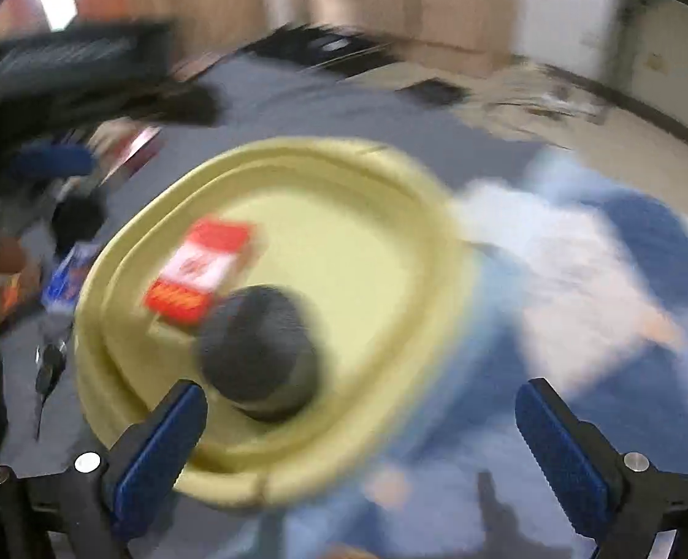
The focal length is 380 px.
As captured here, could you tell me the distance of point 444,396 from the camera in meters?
0.22

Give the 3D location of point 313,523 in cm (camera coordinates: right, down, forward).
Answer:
(-1.9, 14.0, 18.5)

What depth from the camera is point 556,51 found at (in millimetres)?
1448

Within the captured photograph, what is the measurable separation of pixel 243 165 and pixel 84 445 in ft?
0.93

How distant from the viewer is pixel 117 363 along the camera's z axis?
0.23 m

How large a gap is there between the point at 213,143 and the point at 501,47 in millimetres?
1696

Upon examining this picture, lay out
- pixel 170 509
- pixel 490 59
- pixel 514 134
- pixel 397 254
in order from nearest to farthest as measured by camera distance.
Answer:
pixel 170 509, pixel 397 254, pixel 514 134, pixel 490 59

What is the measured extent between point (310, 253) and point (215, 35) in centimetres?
194.4

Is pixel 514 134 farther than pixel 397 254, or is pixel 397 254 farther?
pixel 514 134

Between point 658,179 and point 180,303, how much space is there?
154.0 centimetres

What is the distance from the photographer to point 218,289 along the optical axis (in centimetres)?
26.6

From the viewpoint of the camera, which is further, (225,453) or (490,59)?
(490,59)

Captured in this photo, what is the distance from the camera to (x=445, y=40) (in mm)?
1473

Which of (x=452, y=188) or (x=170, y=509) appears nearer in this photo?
(x=170, y=509)

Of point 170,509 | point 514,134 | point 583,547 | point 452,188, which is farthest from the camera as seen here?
point 514,134

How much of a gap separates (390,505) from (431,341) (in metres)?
0.10

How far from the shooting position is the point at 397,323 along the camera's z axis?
0.24 m

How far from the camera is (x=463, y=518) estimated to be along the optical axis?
0.17m

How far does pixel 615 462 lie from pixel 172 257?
1.073ft

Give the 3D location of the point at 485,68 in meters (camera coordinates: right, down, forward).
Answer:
(0.655, -0.985, 1.481)

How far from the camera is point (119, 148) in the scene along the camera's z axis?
39.4 centimetres

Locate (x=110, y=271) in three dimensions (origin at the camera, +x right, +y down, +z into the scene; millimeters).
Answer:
(-194, -5, 270)

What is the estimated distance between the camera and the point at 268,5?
170.4cm
